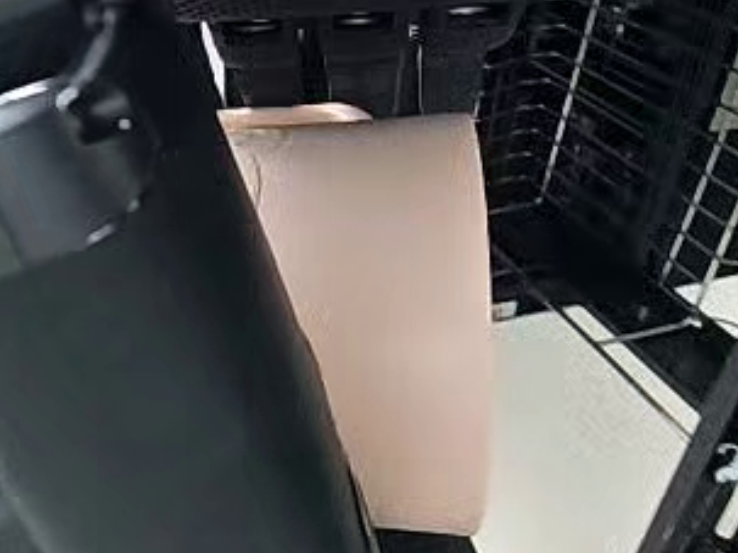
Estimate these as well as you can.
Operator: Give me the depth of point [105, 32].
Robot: I'd say 5.9 cm.
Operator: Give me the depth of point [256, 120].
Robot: I'd say 12.0 cm.
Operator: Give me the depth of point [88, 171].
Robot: I'd say 5.9 cm.
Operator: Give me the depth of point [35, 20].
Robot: I'd say 5.6 cm.
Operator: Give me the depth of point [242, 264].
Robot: I'd say 7.3 cm.
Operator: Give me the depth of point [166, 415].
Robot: I'd say 7.0 cm.
